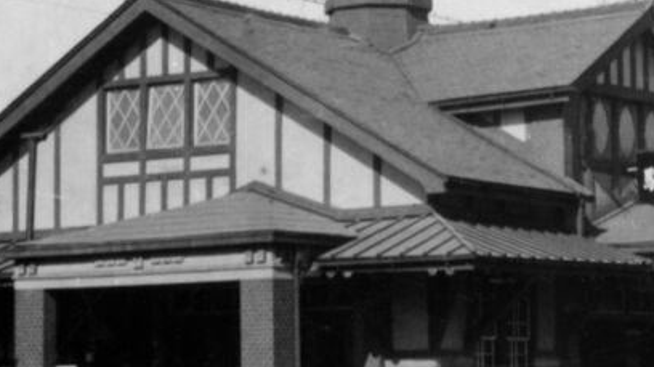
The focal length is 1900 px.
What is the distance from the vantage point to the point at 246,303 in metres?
24.7

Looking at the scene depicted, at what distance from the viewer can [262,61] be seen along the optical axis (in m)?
27.7

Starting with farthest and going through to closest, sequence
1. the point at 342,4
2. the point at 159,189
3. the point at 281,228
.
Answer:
1. the point at 342,4
2. the point at 159,189
3. the point at 281,228

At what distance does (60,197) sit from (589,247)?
842 centimetres

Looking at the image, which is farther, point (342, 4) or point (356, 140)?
point (342, 4)

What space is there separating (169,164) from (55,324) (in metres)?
3.57

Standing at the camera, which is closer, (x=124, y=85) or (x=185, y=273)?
(x=185, y=273)

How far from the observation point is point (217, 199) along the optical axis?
27.7 m

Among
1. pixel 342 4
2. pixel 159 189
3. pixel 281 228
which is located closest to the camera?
pixel 281 228

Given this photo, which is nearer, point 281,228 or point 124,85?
point 281,228

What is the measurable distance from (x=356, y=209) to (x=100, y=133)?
4.80m

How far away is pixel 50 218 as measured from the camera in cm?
3034

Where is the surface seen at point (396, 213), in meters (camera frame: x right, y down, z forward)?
(0.99, 0.43, 26.85)

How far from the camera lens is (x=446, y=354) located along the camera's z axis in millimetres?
26360

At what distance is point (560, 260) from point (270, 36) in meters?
7.05

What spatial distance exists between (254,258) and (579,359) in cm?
734

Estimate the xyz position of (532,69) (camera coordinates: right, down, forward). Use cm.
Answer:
(337, -186, 3087)

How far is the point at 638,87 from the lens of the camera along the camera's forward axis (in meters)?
32.0

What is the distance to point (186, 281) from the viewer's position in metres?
25.0

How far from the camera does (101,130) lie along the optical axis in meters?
29.8

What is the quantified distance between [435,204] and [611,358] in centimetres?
584

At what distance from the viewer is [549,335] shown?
2876 cm

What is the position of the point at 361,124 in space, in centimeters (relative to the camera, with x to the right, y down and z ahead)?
(49, -84, 2699)
